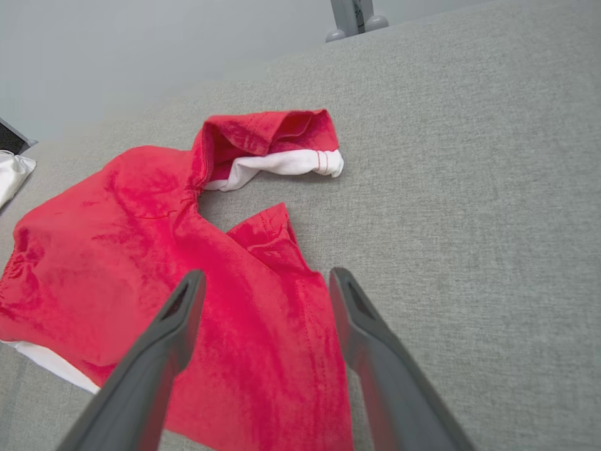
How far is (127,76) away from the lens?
657 millimetres

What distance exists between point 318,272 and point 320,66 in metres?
0.230

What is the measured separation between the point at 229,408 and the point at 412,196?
0.154 meters

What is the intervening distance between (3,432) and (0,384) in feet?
0.134

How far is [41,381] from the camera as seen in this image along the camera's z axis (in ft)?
0.691

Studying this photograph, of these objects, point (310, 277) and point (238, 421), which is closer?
point (238, 421)

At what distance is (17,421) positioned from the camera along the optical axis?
0.667 ft

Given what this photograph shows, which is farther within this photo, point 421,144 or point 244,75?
point 244,75

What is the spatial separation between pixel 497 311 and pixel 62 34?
2.758 ft

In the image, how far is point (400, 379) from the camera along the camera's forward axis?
68 mm

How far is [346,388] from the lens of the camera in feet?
0.457

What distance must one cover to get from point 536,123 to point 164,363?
0.779ft

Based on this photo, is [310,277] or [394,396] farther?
[310,277]

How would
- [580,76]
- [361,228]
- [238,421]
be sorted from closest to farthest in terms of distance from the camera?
[238,421] → [361,228] → [580,76]

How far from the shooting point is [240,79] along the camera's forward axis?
0.357m

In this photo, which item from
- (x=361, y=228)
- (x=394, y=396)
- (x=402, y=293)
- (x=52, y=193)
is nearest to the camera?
(x=394, y=396)

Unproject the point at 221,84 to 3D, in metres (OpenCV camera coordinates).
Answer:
(-0.095, -0.170, 0.364)

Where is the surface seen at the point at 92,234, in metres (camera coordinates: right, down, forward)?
(-0.144, 0.006, 0.198)

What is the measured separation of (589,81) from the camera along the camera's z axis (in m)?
0.209

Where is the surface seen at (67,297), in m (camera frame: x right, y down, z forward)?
(-0.163, 0.051, 0.198)

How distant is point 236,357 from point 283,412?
0.107 feet

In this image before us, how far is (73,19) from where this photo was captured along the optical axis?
1.791 ft

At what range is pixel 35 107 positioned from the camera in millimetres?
742
